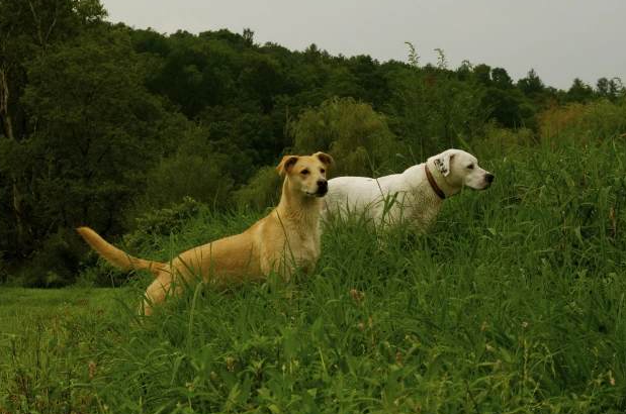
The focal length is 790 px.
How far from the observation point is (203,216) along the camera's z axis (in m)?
9.53

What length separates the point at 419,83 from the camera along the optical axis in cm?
1856

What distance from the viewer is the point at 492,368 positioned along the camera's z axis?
13.4 feet

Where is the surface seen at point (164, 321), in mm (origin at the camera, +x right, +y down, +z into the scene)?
(-997, 769, 5309)

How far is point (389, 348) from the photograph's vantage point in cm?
425

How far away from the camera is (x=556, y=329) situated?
4.31 meters

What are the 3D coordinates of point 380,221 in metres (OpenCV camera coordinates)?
(0.63, 0.14, 7.37)

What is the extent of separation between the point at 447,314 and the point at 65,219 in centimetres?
3902

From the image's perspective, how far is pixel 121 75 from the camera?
132ft

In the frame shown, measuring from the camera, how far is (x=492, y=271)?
5.57m

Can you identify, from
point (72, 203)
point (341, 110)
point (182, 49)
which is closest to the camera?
point (341, 110)

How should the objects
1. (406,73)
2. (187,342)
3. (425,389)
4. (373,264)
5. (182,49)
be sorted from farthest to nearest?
(182,49)
(406,73)
(373,264)
(187,342)
(425,389)

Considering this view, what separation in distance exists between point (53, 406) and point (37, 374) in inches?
39.8

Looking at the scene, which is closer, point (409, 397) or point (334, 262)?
point (409, 397)

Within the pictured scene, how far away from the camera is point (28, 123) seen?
142 feet

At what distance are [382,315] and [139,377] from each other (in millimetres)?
1544

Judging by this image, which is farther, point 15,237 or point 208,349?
point 15,237

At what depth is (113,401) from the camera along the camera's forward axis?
4024 millimetres

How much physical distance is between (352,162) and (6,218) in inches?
910

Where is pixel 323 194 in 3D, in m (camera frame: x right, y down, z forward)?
(0.08, -0.10, 6.45)

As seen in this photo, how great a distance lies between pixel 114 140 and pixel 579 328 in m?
38.0

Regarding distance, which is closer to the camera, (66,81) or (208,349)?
(208,349)

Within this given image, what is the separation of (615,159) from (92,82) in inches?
1399
